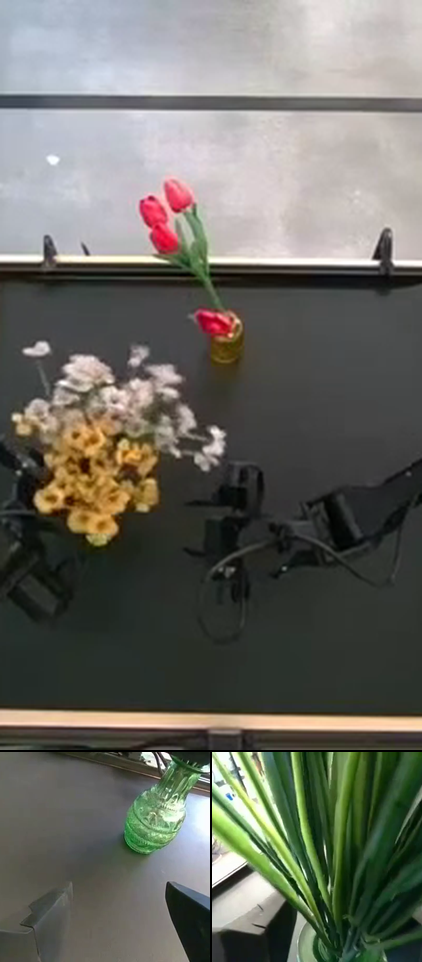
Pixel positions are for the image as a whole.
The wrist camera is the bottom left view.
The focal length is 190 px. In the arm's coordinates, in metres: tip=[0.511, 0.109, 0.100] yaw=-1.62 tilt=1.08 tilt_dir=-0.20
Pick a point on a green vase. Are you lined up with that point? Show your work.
Green vase: at (155, 817)
Spot straight below the gripper: (89, 940)
Error right in the image ≈ 0.058 m
Error up in the image ≈ 0.126 m
Image right, in the arm's axes = (cos(yaw), sin(yaw)) = (cos(-1.62), sin(-1.62)) = (-0.049, -0.999)
Image up, in the arm's axes = (-sin(yaw), cos(yaw)) = (0.999, -0.049)
Move = error right × image right + error up × image up = 0.058 × (-0.049, -0.999) + 0.126 × (0.999, -0.049) = (0.123, -0.064) m
New position = tip + move = (0.511, 0.109) + (0.123, -0.064) = (0.634, 0.045) m
Length of the move = √(0.123² + (-0.064)²) = 0.139 m
Lined up (within 0.02 m)? 0.139 ≥ 0.02, so no
